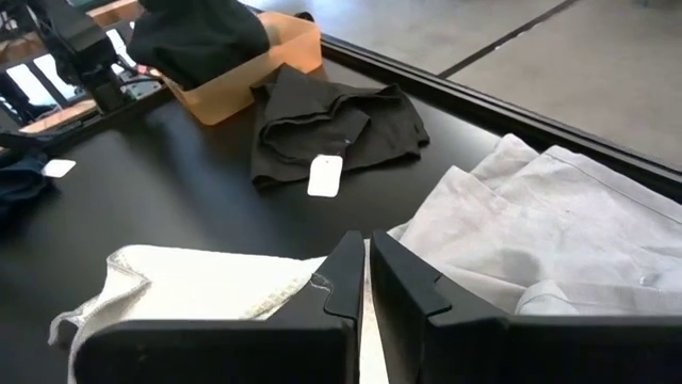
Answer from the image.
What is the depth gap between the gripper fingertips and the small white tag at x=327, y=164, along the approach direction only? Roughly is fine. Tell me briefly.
Approx. 29 centimetres.
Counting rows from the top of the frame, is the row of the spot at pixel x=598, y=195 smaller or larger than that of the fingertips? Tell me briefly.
The row number is smaller for the spot at pixel x=598, y=195.
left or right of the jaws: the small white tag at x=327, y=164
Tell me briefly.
Hmm, left.
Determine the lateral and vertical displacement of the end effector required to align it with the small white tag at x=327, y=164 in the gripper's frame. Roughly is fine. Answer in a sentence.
You'd move 2 centimetres left and 6 centimetres down.
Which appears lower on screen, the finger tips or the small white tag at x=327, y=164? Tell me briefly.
In the image, the finger tips appear lower than the small white tag at x=327, y=164.
